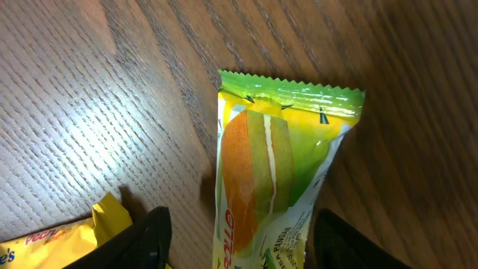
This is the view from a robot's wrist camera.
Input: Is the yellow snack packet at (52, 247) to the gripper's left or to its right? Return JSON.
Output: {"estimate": "left"}
